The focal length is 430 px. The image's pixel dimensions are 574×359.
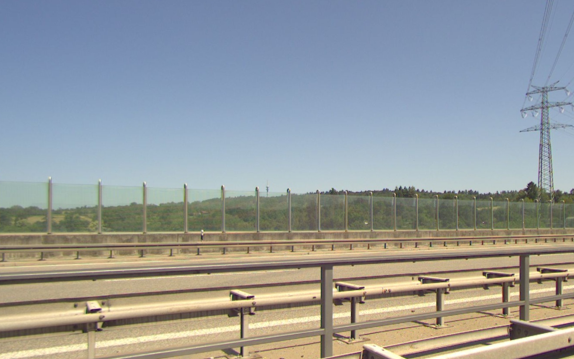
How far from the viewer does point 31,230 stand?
67.3ft

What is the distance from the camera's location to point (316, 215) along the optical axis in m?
26.9

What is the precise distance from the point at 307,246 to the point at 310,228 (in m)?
1.10

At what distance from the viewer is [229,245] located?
948 inches

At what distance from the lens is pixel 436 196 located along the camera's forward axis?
30813 millimetres

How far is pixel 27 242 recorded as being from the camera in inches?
761

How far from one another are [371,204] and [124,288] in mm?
20589

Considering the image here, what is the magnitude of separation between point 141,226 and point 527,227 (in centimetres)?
3088

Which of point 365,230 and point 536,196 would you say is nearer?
point 365,230

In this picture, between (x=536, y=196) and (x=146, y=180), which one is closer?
(x=146, y=180)

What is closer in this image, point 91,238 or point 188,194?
point 91,238

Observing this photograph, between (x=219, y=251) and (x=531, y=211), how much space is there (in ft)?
94.4

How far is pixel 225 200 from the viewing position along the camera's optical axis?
24245mm

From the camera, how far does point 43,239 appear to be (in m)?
20.6

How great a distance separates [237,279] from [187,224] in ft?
41.4

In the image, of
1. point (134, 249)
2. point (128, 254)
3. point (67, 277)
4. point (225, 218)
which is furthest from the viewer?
point (225, 218)

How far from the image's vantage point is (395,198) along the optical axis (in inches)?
1150

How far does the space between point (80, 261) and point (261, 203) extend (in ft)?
32.5

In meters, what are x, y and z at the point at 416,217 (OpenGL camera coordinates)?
(9.31, -2.61, -29.95)

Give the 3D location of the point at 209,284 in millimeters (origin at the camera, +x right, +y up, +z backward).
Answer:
(-1843, -2447, -10509)

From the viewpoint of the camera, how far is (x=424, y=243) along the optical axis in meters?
29.1

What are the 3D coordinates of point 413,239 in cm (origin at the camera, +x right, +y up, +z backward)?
(897, -409, -2955)

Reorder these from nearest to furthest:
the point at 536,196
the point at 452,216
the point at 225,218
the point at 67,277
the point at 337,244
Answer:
the point at 67,277, the point at 225,218, the point at 337,244, the point at 452,216, the point at 536,196
